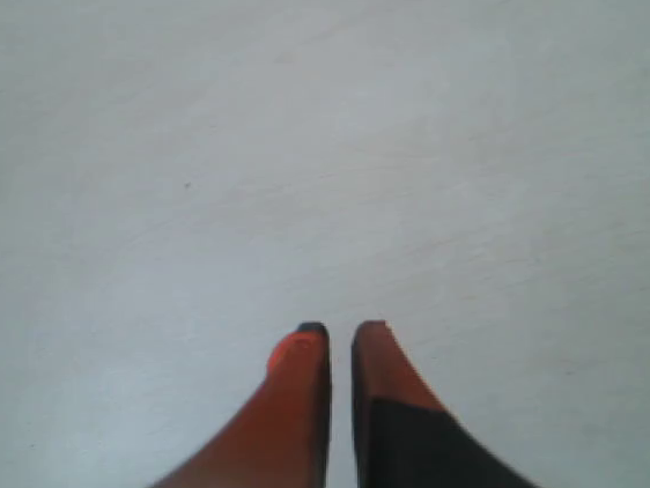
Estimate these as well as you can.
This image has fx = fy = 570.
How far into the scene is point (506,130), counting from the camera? about 9.4 inches
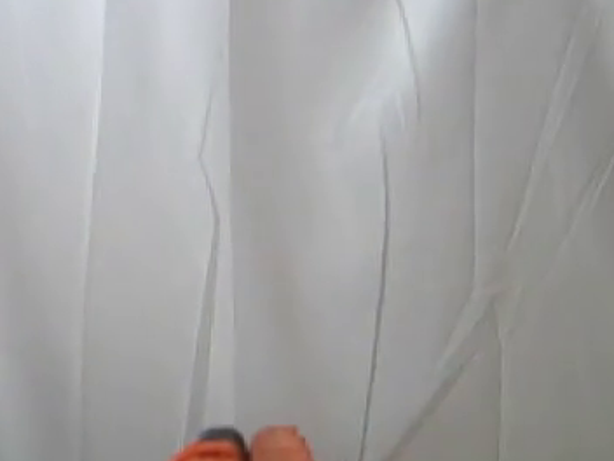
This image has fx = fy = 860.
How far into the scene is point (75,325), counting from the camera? about 32.1 inches
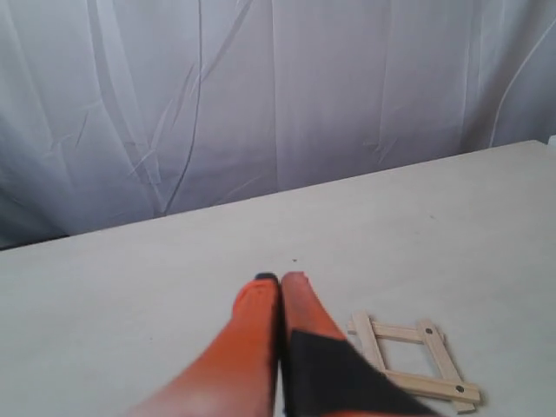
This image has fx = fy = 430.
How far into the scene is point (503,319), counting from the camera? about 20.7 inches
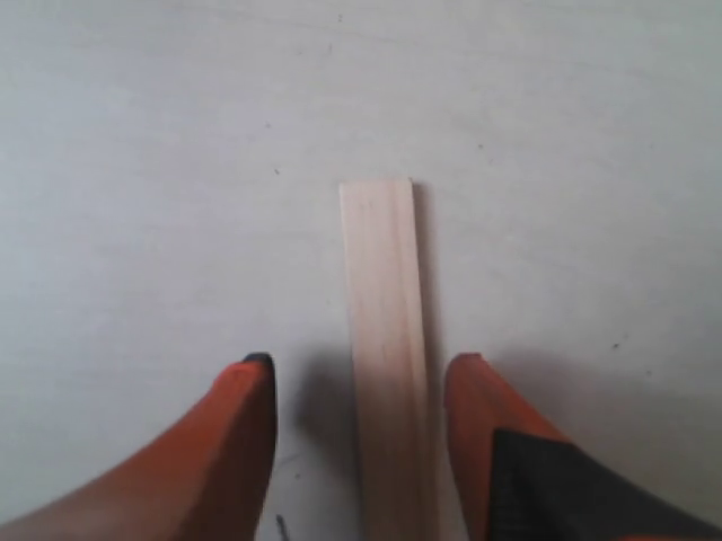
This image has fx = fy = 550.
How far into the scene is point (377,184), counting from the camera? about 5.4 inches
